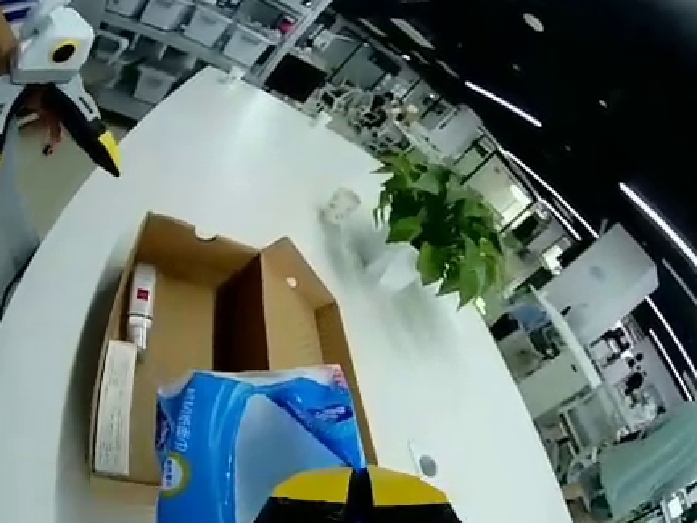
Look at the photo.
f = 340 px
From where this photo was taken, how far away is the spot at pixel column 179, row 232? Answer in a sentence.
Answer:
It's 0.37 m away.
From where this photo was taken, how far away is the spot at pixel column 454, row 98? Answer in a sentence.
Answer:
It's 5.95 m away.
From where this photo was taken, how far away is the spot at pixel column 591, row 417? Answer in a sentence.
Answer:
It's 2.24 m away.
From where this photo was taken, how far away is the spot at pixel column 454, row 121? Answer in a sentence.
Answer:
It's 6.07 m away.
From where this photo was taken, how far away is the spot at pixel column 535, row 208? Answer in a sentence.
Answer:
It's 5.56 m away.
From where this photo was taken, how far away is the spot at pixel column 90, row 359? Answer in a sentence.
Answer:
It's 0.26 m away.
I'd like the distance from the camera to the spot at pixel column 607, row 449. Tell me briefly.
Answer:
Estimated at 1.32 m.
